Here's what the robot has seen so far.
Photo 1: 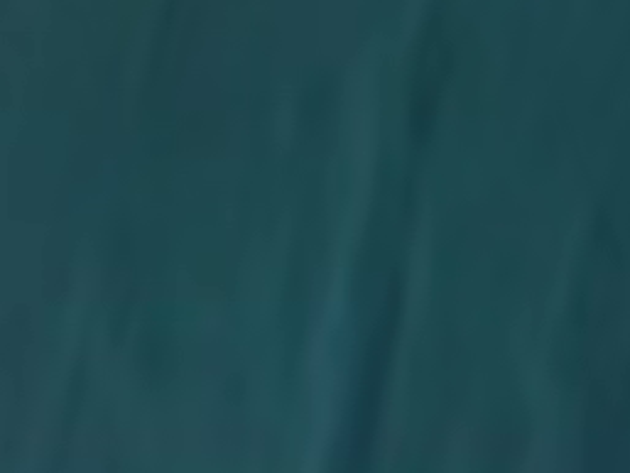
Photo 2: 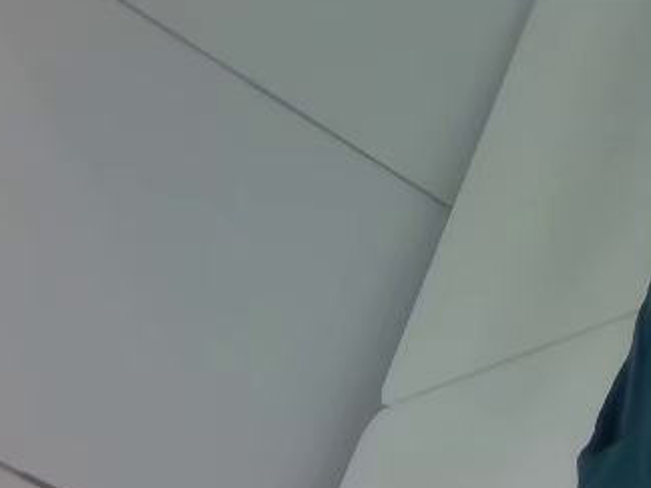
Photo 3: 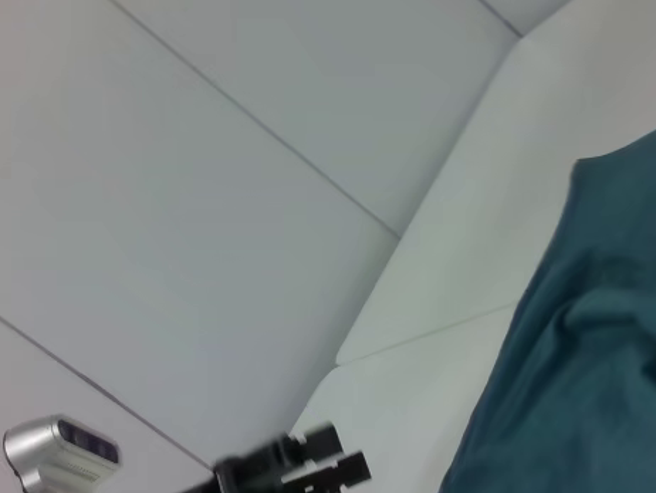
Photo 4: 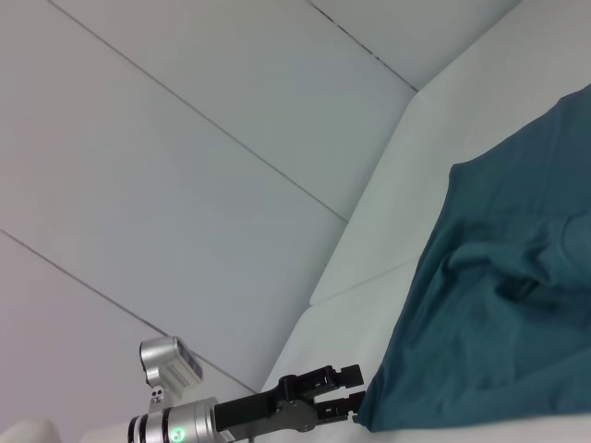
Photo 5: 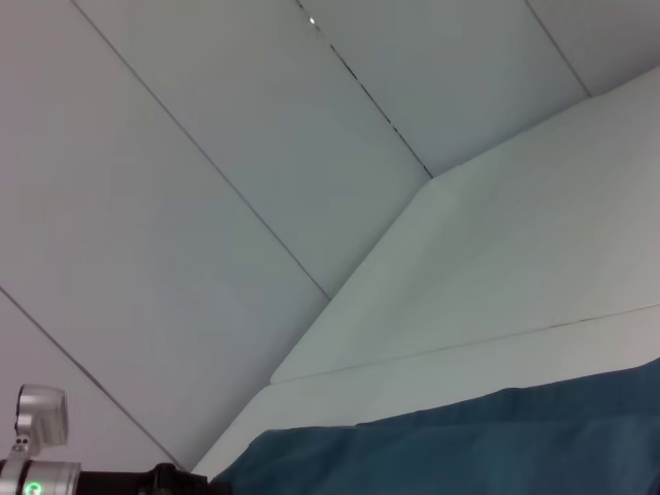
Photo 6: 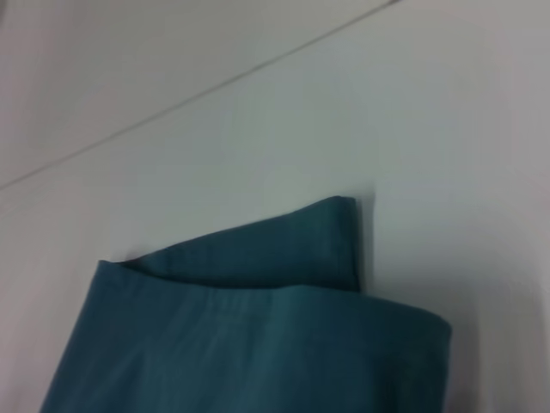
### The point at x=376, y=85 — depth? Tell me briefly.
303 mm, roughly.

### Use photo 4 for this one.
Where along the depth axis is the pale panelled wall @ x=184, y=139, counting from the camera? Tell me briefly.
Close to 1057 mm.

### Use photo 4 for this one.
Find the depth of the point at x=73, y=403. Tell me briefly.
Around 869 mm.

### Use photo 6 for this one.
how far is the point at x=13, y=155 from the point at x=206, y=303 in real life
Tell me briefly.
Estimated: 444 mm.

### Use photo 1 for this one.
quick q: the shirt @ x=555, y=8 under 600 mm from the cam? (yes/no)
yes

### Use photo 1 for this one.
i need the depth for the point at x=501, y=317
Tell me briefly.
Approximately 380 mm.

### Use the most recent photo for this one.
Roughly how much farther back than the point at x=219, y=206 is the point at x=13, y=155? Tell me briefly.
Just about 284 mm.

